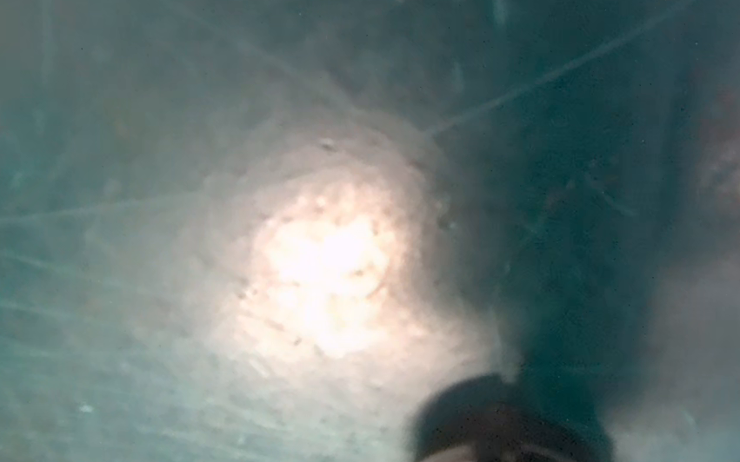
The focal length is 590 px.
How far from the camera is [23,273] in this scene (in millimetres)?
97

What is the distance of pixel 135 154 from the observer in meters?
0.080

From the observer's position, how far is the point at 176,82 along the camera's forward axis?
7.3cm

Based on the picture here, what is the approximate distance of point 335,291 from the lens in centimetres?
8.5

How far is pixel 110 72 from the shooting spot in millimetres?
75

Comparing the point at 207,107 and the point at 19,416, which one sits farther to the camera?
the point at 19,416

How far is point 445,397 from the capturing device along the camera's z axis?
0.091 m

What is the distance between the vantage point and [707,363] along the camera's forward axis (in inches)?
2.99

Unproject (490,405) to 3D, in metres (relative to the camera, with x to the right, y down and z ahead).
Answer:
(0.019, 0.024, 0.090)

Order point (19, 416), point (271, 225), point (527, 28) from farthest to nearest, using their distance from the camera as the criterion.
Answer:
point (19, 416) → point (271, 225) → point (527, 28)

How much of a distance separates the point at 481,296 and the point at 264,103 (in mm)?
36

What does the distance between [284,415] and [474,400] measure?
3.1 cm

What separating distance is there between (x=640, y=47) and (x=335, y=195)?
0.040m

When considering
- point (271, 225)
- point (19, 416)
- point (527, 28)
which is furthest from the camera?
point (19, 416)

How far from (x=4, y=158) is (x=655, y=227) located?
0.083 metres

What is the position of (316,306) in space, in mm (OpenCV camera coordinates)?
(-6, 9, 87)

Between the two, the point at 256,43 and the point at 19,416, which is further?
the point at 19,416

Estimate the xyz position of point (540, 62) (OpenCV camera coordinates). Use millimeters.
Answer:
(19, -17, 60)

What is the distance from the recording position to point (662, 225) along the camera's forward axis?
0.067 metres

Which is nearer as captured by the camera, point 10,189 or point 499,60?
point 499,60

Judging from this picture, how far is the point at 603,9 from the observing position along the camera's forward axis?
0.056 m

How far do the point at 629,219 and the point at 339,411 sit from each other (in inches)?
2.13

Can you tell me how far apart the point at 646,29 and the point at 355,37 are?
31mm
